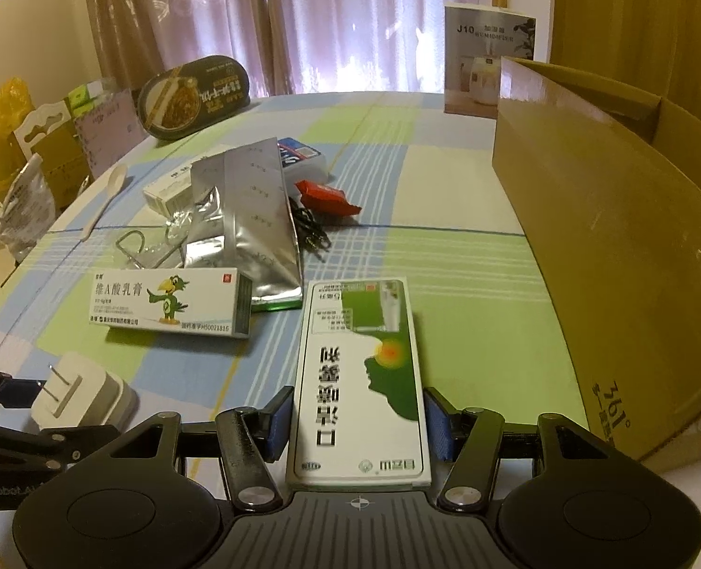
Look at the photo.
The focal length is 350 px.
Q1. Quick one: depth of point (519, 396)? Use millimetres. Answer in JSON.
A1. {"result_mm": 168}

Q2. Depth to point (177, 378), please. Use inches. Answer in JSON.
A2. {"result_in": 7.6}

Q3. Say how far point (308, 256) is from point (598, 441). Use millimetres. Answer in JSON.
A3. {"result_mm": 230}

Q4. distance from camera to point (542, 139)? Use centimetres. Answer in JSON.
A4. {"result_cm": 20.6}

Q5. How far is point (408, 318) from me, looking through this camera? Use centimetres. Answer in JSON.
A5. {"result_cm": 15.4}

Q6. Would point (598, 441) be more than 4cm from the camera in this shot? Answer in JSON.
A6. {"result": true}

